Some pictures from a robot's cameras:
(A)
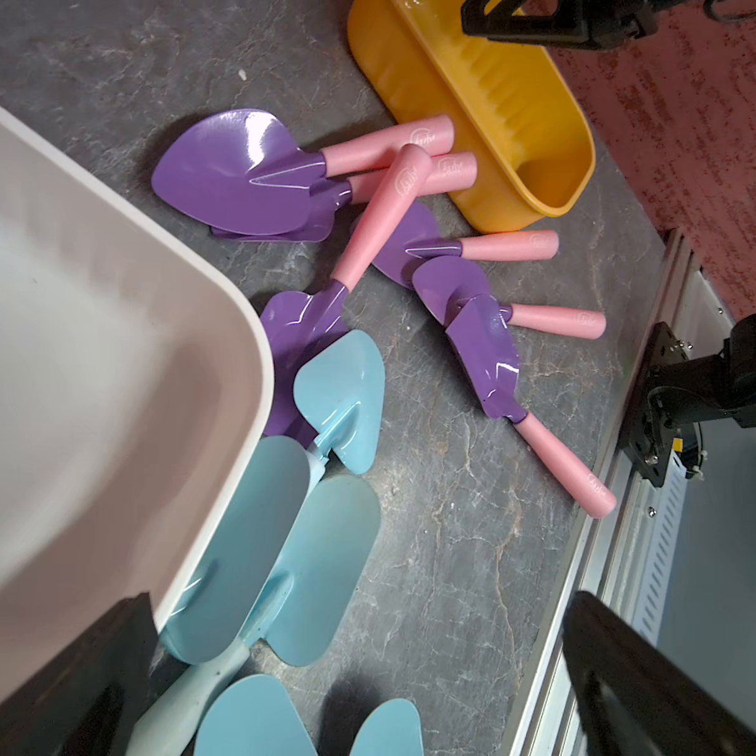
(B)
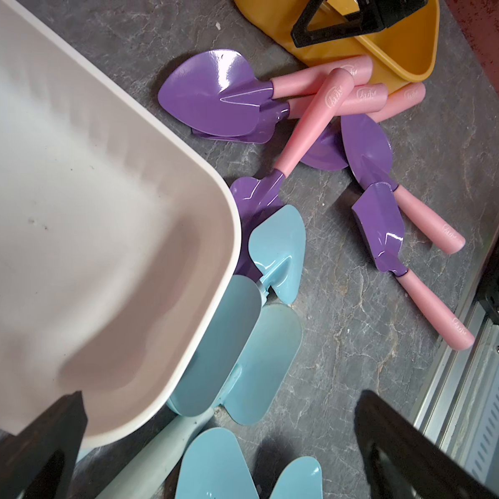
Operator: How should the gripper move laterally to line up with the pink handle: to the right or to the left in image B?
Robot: right
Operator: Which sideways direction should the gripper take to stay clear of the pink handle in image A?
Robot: left
